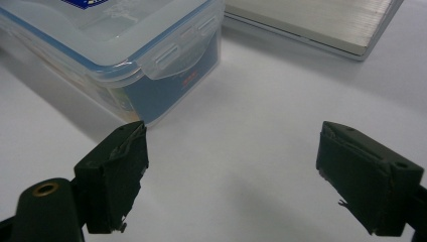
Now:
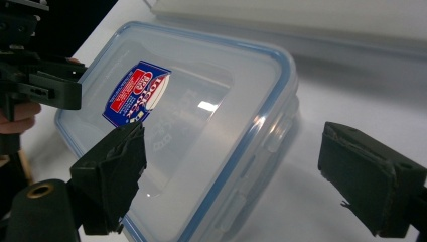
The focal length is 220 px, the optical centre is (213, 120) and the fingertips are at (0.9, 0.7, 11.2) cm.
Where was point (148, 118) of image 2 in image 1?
[107, 1]
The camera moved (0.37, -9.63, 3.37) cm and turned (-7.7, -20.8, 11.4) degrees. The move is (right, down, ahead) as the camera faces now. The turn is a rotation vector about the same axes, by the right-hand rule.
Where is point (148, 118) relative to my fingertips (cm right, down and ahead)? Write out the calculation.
Same point in image 1: (107, 1)
Lens distortion: small
With the camera's turn undone = (107, 1) rotated by (7.7, 20.8, -11.4) degrees = (167, -8)
Shift in y = -8 − 118 = -126 px
Pixels from centre = -8 − 120 = -128 px
Depth = (focal length × move down − pixels from centre × move ahead) / shift = (220 × (-9.63) − (-128) × 3.37) / (-126) = (-2118.6 − (-431.36)) / (-126) = -1687.24 / (-126) = 13.4 cm
Right of the camera = (x − centre x) × depth / focal length = (148 − 213) × 13.4 / 220 = -4.0 cm
Down from the camera = (y − centre y) × depth / focal length = (118 − 120) × 13.4 / 220 = -0.1 cm
From the fingertips = (right, down, depth) − fingertips = (-4.0, -0.1, 13.4) − (0.9, 0.7, 11.2) = (-4.9, -0.8, 2.2) cm
Would the fingertips close on that exact spot? no
